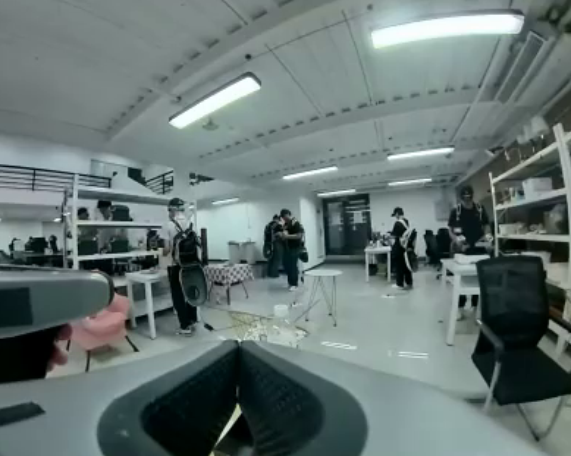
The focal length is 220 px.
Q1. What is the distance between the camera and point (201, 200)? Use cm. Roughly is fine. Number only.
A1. 543

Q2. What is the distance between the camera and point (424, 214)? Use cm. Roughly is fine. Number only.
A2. 558

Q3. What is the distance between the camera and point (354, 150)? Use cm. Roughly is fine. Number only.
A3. 474

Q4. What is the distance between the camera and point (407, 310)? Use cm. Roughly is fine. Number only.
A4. 320

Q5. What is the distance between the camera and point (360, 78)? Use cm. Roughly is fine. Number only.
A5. 240

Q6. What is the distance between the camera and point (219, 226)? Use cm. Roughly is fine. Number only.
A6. 570

